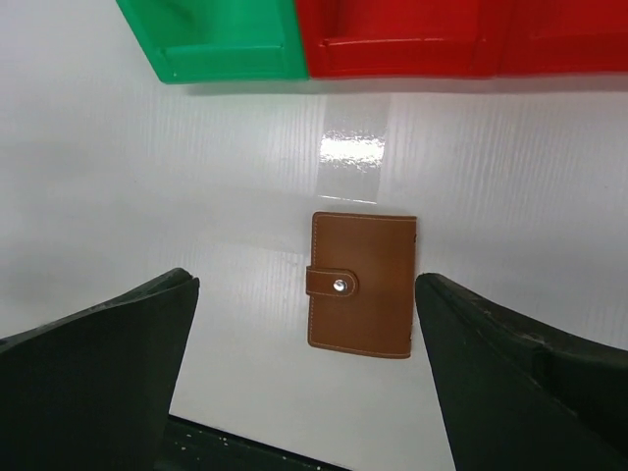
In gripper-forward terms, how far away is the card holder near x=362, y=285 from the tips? 7.2 cm.
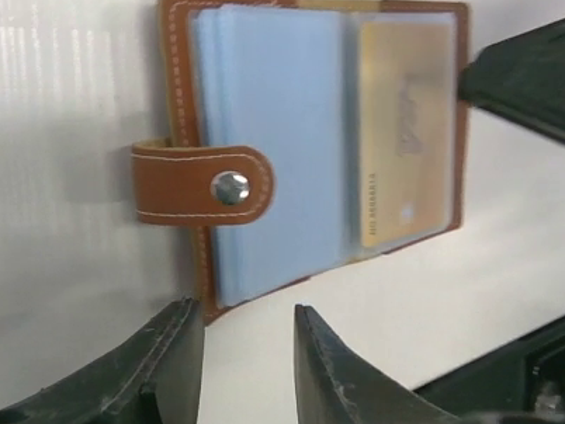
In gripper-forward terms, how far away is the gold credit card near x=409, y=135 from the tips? 10.1 cm.
